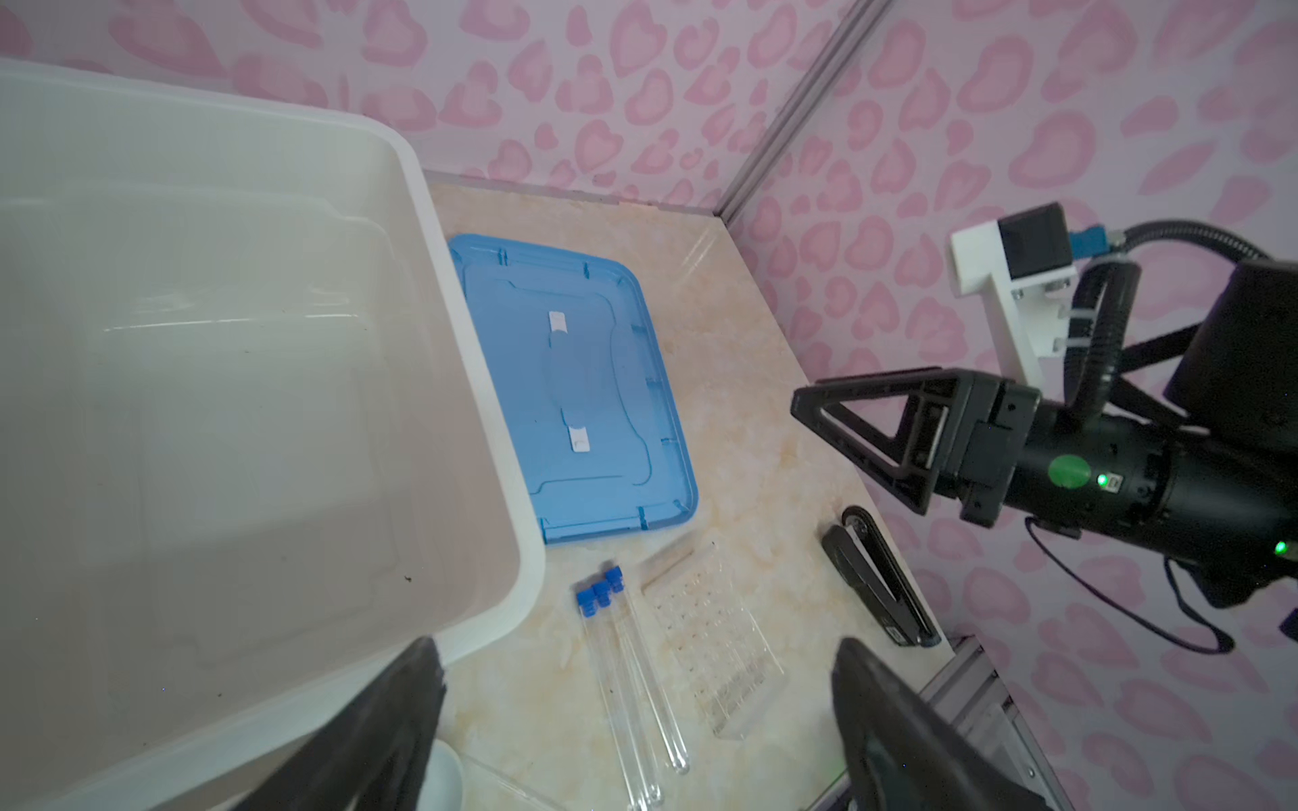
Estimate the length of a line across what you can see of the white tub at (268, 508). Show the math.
Actual span ≈ 32.3 cm
Edges: (271, 103), (271, 748)
Apparent span = 748 - 103 = 645 px
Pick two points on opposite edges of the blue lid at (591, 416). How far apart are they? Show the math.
Actual span ≈ 33.3 cm
Edges: (538, 246), (628, 531)
Apparent span = sqrt((628 - 538)^2 + (531 - 246)^2) = 299 px
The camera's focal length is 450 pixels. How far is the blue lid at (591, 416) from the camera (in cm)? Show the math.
Distance from the camera = focal length * actual span / apparent span = 450 * 33.3 / 299 = 50.1 cm
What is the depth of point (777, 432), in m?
0.615
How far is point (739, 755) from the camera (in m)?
0.398
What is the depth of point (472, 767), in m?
0.314
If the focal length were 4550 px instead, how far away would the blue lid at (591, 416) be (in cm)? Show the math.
Distance from the camera = focal length * actual span / apparent span = 4550 * 33.3 / 299 = 506.7 cm
